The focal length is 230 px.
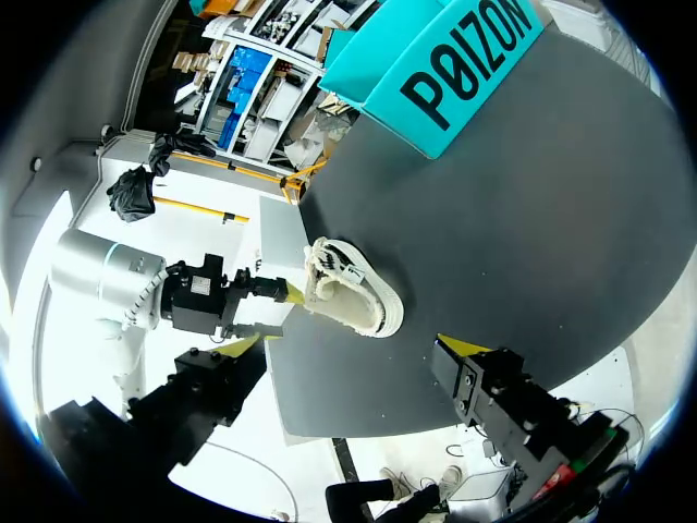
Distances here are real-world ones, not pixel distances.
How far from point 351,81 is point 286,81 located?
1847 millimetres

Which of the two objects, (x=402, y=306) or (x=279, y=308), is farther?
(x=279, y=308)

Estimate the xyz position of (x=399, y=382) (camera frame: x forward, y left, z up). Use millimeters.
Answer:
(307, -73, -187)

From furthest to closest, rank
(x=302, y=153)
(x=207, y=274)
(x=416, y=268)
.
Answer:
(x=302, y=153) > (x=416, y=268) > (x=207, y=274)

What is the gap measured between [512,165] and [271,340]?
816 mm

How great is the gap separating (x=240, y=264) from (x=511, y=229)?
0.85 m

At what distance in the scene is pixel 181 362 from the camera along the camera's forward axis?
0.06 m

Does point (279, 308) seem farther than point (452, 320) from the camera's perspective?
Yes

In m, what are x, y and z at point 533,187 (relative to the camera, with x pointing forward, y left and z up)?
(0.196, -0.213, 0.084)

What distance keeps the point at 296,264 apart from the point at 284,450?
1.42 m

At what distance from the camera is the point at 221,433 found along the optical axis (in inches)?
36.83

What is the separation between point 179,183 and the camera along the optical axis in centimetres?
156.8

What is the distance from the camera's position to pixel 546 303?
0.17m

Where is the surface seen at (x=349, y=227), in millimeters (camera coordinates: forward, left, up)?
(477, 4, 68)

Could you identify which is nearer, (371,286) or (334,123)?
(371,286)

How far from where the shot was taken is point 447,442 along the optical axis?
0.82 m

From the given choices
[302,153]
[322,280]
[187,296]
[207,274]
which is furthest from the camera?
[302,153]

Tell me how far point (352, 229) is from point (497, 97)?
0.37 m

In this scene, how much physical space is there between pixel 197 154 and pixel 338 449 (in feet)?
8.96

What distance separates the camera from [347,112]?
148.8 cm

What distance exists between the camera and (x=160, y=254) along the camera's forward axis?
51.58 inches

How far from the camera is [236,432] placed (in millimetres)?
998

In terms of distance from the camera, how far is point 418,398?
273 millimetres
